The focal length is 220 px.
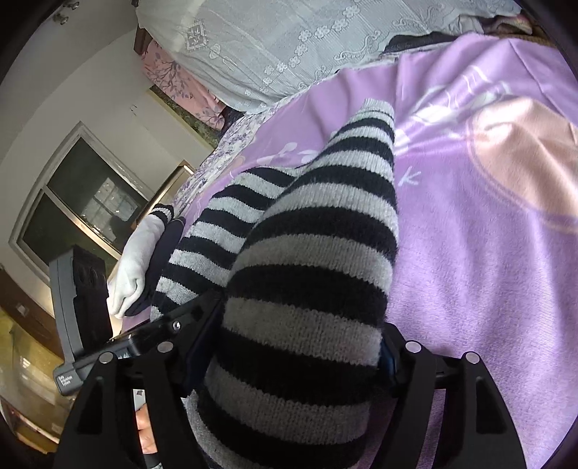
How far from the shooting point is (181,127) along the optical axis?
4.787 ft

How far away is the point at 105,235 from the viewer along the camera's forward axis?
138.7 centimetres

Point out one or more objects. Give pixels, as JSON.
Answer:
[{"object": "purple bedsheet", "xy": [487, 252]}, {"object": "window", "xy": [83, 202]}]

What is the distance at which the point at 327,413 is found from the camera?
63 mm

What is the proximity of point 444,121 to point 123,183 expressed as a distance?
200.0 centimetres

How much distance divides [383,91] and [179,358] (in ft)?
1.335

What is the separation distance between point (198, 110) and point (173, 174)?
1.721 ft

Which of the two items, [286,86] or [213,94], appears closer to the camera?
[286,86]

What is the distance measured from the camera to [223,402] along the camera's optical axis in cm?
7.2

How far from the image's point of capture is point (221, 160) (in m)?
0.735

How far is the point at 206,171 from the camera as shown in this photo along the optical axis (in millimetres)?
792

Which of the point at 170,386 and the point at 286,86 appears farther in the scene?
the point at 286,86

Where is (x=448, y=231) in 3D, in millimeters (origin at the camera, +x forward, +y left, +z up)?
(109, -94, 8)

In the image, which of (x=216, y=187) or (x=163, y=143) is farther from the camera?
(x=163, y=143)

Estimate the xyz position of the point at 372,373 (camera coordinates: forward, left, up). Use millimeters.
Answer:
(73, -32, -50)

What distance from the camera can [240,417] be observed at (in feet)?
0.217

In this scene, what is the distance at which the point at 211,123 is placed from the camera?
1.374 metres

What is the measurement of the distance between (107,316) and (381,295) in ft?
0.603
